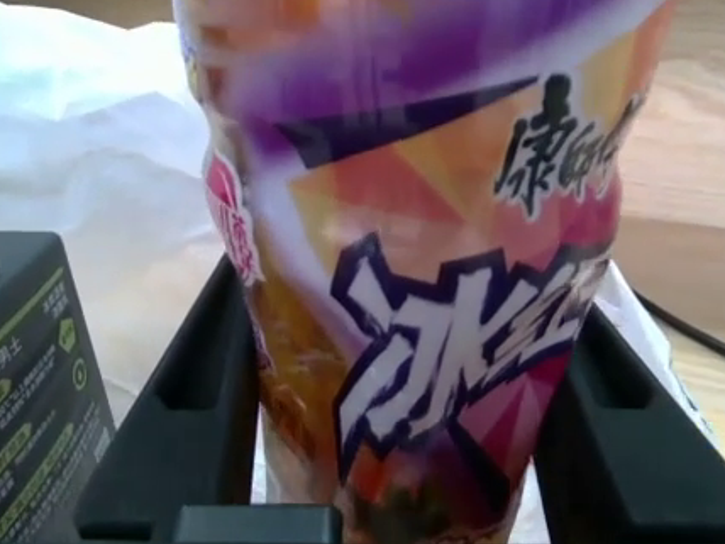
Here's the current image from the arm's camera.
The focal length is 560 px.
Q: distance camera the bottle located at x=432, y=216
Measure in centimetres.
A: Roughly 6.0 cm.
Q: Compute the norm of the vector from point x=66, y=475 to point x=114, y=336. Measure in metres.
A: Straight line: 0.097 m.
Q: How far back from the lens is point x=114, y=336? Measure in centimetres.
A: Its depth is about 21.4 cm.
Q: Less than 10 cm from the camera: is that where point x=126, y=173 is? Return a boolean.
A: false
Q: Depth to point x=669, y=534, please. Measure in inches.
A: 2.6 in or so.
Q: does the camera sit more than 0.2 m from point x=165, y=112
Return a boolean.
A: false
